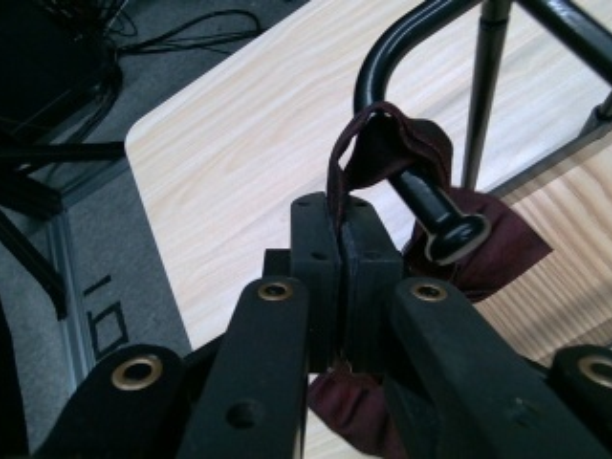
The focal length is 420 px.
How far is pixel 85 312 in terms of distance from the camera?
3.627 feet

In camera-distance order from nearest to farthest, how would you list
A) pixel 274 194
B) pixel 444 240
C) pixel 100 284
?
pixel 444 240 → pixel 274 194 → pixel 100 284

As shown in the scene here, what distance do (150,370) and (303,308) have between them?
2.6cm

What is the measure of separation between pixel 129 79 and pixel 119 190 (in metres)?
0.40

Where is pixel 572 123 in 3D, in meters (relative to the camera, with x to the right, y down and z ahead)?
(0.171, -0.068, 0.267)

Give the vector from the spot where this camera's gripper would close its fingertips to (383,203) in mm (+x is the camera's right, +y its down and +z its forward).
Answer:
(45, -24, 176)

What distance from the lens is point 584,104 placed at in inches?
10.59

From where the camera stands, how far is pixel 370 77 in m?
0.09

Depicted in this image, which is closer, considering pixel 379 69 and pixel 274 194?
pixel 379 69

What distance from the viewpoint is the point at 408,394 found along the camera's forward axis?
7.4cm

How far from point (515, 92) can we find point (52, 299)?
122.0cm

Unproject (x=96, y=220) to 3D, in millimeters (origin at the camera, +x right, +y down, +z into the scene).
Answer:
(-616, -25, 1202)

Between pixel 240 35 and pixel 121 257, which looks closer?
pixel 121 257

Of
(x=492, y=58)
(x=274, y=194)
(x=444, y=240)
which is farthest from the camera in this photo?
(x=274, y=194)

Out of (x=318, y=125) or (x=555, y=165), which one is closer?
(x=555, y=165)

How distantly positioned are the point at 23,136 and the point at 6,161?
19.4 centimetres

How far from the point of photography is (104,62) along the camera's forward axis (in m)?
1.29

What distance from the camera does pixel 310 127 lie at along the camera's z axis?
0.33m

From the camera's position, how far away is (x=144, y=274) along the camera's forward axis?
1082 millimetres

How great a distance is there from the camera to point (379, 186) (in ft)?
0.97

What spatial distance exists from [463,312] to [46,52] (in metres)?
1.44

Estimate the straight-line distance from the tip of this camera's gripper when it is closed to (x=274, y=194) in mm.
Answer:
213

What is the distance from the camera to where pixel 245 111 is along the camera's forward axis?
35.8 centimetres

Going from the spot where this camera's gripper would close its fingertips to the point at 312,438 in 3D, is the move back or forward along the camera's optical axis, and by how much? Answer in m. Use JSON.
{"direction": "forward", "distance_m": 0.139}

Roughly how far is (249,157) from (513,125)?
0.20 meters

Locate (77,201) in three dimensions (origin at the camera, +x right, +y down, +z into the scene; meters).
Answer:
(-0.702, -0.085, 1.254)

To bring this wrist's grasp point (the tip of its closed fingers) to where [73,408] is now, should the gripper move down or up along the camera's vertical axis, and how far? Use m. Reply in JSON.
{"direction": "down", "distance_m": 0.017}
